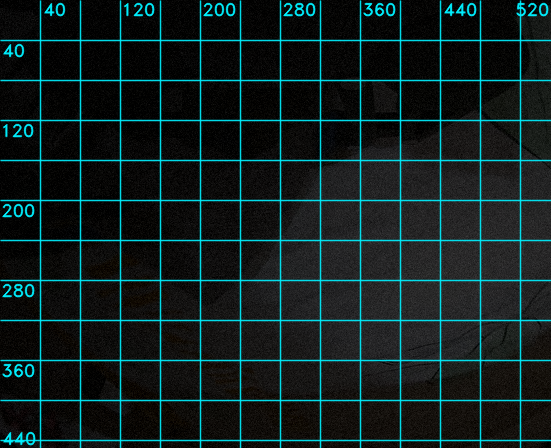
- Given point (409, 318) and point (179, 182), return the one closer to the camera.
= point (179, 182)
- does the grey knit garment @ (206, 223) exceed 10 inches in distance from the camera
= Nope.
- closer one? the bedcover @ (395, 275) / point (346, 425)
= bedcover @ (395, 275)
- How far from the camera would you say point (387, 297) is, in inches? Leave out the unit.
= 7.6
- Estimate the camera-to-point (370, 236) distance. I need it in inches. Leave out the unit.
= 6.7
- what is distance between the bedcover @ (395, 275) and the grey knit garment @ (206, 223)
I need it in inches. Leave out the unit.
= 5.8
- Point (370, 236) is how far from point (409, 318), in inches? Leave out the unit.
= 3.8
